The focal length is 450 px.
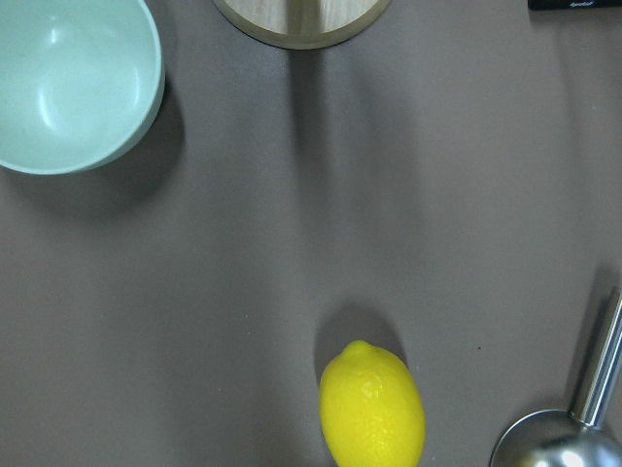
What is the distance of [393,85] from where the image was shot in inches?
12.73

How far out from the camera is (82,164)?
264mm

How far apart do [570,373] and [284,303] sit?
0.21 m

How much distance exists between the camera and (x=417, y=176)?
1.055ft

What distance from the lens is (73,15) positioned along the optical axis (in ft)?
0.99

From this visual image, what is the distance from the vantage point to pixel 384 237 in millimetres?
320

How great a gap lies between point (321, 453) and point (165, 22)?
32.7 cm

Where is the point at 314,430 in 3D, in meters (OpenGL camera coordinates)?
(0.002, -0.140, -0.317)

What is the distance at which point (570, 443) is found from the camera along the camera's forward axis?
29.4 centimetres

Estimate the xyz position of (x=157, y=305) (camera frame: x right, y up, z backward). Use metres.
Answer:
(-0.110, -0.052, -0.319)

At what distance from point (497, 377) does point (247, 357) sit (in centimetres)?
17.7

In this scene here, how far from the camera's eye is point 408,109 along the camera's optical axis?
1.059 ft

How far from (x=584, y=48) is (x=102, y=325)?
0.40m

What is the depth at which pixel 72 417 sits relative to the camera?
317 mm

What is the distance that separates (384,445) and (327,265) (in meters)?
0.12

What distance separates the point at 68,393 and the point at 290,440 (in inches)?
6.30

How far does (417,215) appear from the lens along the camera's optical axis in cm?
32.1

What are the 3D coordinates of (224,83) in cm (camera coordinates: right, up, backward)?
(-6.3, 10.7, -32.3)
